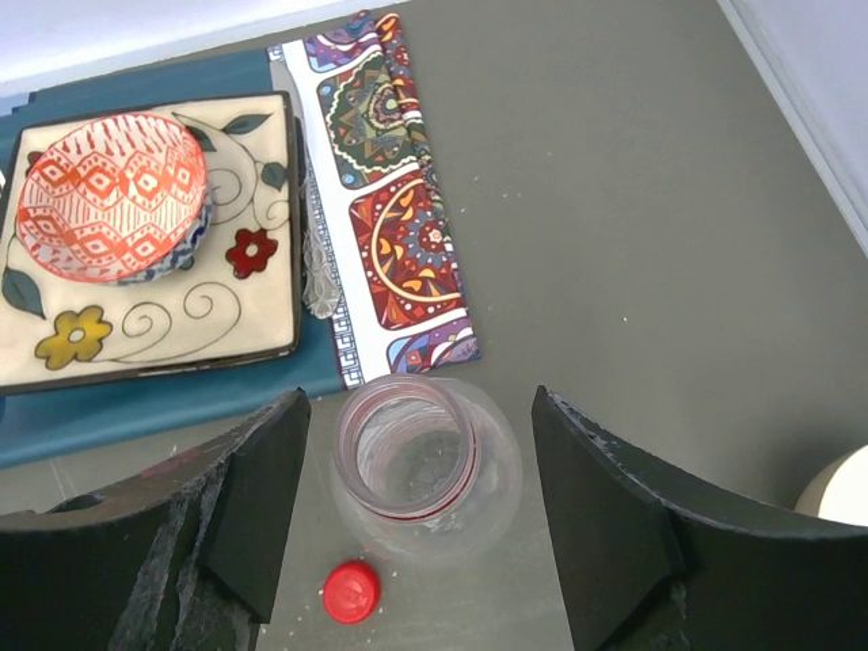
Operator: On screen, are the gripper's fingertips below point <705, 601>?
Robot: no
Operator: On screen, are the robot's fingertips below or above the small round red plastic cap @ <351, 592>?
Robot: above
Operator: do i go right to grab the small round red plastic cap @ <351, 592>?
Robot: no
